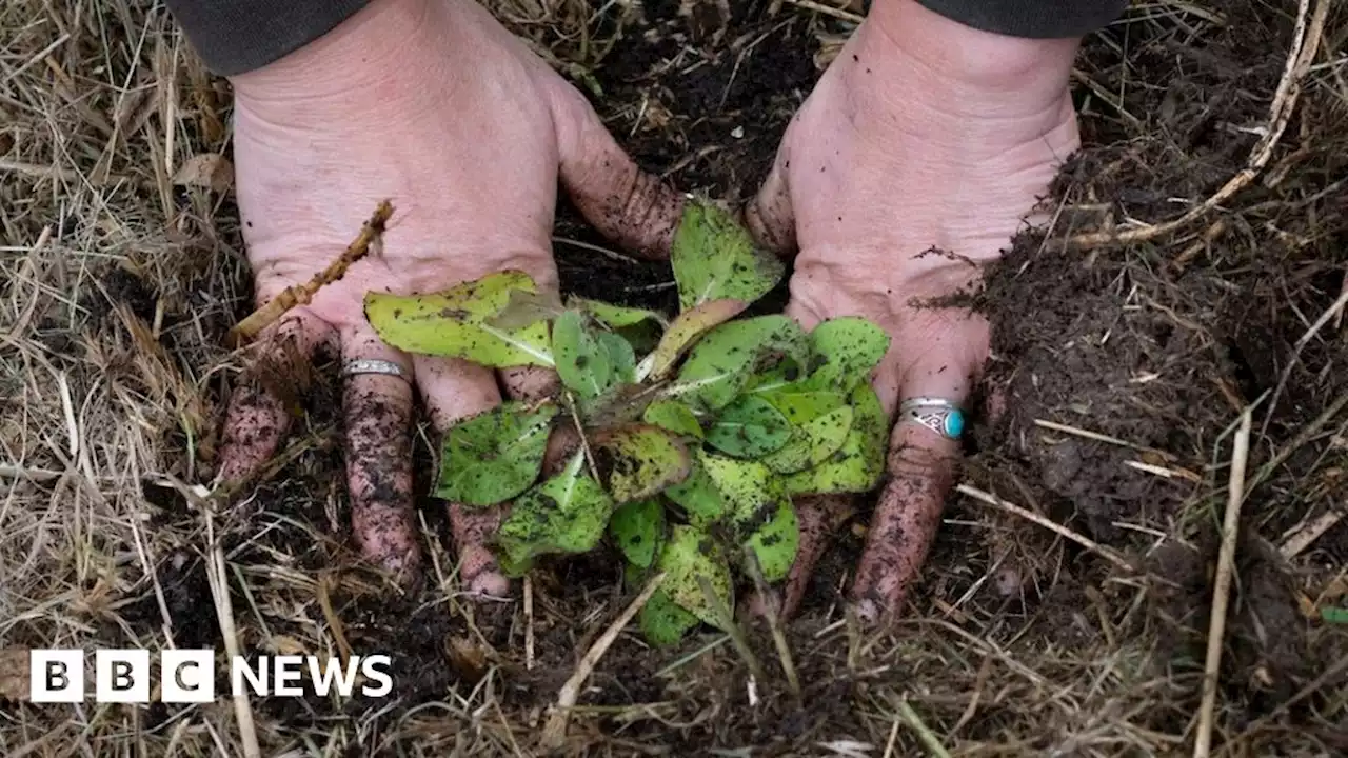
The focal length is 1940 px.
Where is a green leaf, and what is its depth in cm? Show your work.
Position in the image: (461, 322)
Edge pixels: (365, 313), (547, 332)
Size in pixels = √((547 − 365)² + (332 − 313)²) = 183 px
Actual size ≈ 5.2 cm
Distance from the camera = focal length × actual size / size in pixels = 1940 × 5.2 / 183 = 55.1 cm
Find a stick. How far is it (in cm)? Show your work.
Position in the image: (1045, 525)
Edge pixels: (957, 484), (1135, 570)
Size in pixels = √((1135 − 957)² + (570 − 484)²) = 198 px
Actual size ≈ 5.1 cm
Distance from the camera = focal length × actual size / size in pixels = 1940 × 5.1 / 198 = 50.0 cm
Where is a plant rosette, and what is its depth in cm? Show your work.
Position in the image: (655, 418)
Edge pixels: (372, 325), (881, 446)
Size in pixels = √((881 − 372)² + (446 − 325)²) = 523 px
Actual size ≈ 14.6 cm
Distance from the camera = focal length × actual size / size in pixels = 1940 × 14.6 / 523 = 54.2 cm
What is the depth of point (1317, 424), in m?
0.498
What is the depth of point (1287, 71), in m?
0.533
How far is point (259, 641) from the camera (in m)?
0.524
